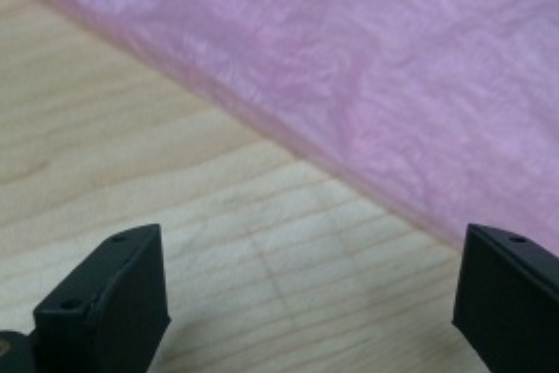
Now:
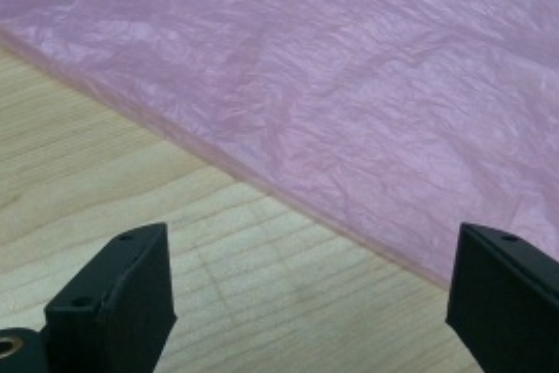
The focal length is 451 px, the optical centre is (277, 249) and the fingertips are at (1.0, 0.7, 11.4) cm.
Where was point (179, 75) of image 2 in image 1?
[232, 32]
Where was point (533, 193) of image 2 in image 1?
out of view
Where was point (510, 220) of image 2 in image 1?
out of view
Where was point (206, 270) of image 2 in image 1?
[261, 261]
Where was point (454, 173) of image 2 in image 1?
[554, 163]
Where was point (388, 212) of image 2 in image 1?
[476, 205]
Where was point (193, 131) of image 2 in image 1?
[249, 98]
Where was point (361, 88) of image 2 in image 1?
[441, 59]
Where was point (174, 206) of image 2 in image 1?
[226, 184]
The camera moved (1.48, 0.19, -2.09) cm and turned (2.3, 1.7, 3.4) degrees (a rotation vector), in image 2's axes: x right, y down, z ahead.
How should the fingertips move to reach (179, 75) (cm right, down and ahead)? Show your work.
In image 1: (232, 32)
Lens distortion: small
Without the rotation = (232, 32) rotated by (-2.3, -1.7, -3.4) degrees = (207, 56)
Disparity in x = 207 - 179 = 28 px
Pixels from centre = 207 - 277 = -70 px
Depth = (focal length · move right - pixels from centre · move ahead) / disparity = (451 · 1.48 - (-70) · (-2.09)) / 28 = (667.48 - 146.3) / 28 = 521.18 / 28 = 18.6 cm
Right of the camera = (x - centre x) · depth / focal length = (179 - 277) · 18.6 / 451 = -4.0 cm
Down from the camera = (y - centre y) · depth / focal length = (75 - 249) · 18.6 / 451 = -7.2 cm
Offset = (right, down, depth) - fingertips = (-4.0, -7.2, 18.6) - (1.0, 0.7, 11.4) = (-5.0, -7.9, 7.2) cm
If I closed now, would that point be between the fingertips? no
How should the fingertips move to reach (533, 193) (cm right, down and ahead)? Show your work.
In image 1: out of view, so can't triangulate
Depth ≈ 15.2 cm
Right of the camera = (x - centre x) · depth / focal length = (533 - 277) · 15.2 / 451 = 8.6 cm
Down from the camera = (y - centre y) · depth / focal length = (193 - 249) · 15.2 / 451 = -1.9 cm
Offset = (right, down, depth) - fingertips = (8.6, -1.9, 15.2) - (1.0, 0.7, 11.4) = (7.6, -2.6, 3.8) cm
If I closed now, would that point be between the fingertips? no
